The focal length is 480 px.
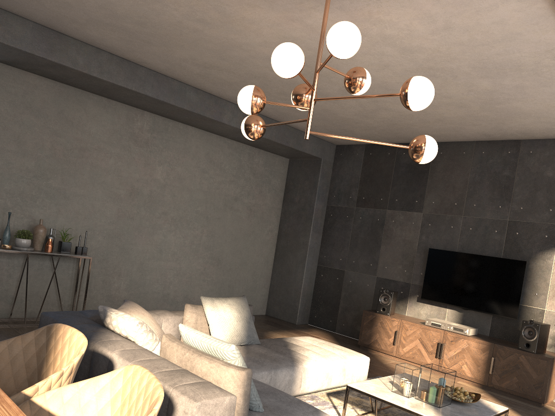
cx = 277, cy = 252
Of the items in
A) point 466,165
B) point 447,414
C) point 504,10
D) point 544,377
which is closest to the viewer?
point 504,10

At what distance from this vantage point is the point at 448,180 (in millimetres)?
6604

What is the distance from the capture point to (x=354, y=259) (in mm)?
7561

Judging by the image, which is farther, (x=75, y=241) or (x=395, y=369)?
(x=75, y=241)

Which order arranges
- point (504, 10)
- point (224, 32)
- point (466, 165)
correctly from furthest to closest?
1. point (466, 165)
2. point (224, 32)
3. point (504, 10)

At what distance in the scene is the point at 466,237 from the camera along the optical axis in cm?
637

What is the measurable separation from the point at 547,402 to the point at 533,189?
8.16 ft

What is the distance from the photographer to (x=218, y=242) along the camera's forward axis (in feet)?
24.4

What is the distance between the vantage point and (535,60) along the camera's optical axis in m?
3.75

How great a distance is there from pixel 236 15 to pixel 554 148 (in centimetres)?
418

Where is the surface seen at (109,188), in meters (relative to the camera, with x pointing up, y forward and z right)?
(0.81, 6.07, -2.13)

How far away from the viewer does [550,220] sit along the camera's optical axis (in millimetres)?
5686

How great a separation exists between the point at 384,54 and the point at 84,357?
333cm

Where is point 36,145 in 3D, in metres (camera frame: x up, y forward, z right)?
(1.19, 5.39, -2.72)

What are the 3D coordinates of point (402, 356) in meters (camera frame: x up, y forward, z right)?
(-1.38, 6.28, 1.65)

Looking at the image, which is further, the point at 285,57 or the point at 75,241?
the point at 75,241

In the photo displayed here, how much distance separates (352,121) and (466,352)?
3259 mm

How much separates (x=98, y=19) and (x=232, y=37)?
3.98 ft

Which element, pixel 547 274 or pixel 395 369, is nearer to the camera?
pixel 395 369

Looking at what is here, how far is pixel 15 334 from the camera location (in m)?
4.87

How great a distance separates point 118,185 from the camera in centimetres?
615

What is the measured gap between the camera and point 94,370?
286 cm

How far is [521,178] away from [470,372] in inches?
97.6
